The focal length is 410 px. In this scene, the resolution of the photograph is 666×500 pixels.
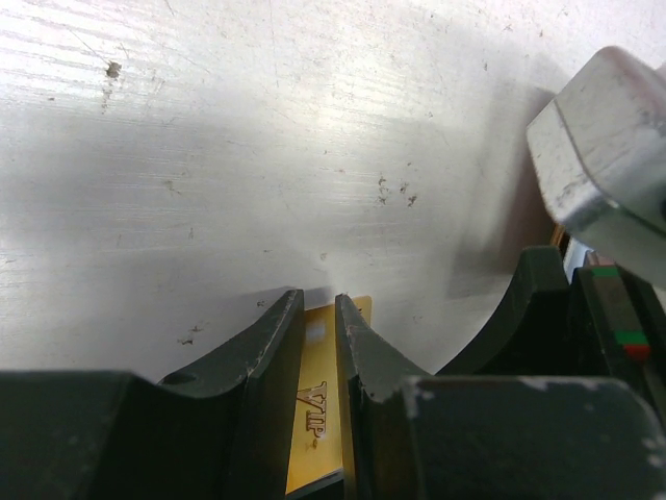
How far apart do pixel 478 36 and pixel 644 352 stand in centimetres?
13.2

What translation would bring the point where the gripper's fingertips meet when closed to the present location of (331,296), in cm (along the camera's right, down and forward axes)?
(0.5, -0.1, 1.2)

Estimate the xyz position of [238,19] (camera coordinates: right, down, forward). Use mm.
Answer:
(-26, -67, 116)

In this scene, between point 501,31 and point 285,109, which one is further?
point 501,31

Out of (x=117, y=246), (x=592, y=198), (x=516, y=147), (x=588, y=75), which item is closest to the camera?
(x=592, y=198)

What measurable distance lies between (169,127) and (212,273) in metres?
0.046

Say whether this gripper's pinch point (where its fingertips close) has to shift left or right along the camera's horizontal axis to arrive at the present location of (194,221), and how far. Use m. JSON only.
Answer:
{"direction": "left", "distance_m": 0.037}

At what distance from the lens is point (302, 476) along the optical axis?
0.181 metres

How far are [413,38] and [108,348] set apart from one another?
147 mm

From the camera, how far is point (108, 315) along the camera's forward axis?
119 mm

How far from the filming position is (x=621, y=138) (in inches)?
2.71

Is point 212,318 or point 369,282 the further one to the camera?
point 369,282

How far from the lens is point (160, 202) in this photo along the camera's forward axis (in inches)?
4.64

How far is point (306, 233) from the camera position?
14.7 cm

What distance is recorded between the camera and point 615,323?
0.105 meters

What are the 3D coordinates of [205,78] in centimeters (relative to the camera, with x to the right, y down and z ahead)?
(-3.6, -5.0, 11.5)

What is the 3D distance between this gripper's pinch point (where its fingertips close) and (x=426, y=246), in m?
0.062

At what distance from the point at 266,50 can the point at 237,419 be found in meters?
0.107

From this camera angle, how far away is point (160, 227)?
0.120 metres

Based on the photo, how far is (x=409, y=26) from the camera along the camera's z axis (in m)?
0.147

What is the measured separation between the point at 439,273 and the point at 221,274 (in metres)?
0.105

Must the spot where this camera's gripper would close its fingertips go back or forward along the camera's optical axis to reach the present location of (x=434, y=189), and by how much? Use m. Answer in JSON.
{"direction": "forward", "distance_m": 0.026}

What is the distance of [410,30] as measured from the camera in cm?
14.7

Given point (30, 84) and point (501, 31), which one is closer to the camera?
point (30, 84)

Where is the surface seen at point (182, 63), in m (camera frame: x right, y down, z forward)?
(-0.041, -0.052, 0.111)

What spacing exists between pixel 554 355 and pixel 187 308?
0.120m

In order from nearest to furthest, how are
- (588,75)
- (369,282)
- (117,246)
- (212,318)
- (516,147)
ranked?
(588,75)
(117,246)
(212,318)
(369,282)
(516,147)
